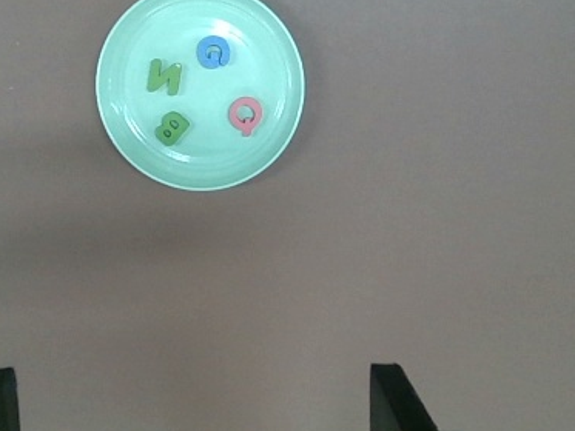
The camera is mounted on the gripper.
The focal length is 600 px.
Operator: Quick one: depth of the mint plate @ column 134, row 42? Report lengths in mm.
Robot: 555 mm
Operator: Depth reading at pixel column 358, row 43? Report lengths in mm.
Robot: 571 mm
Operator: Pixel column 195, row 66 is less than 260 mm from camera, true?
Robot: No
Operator: How far from the camera would you say pixel column 464, row 0 is? Report lengths in mm.
Robot: 563 mm
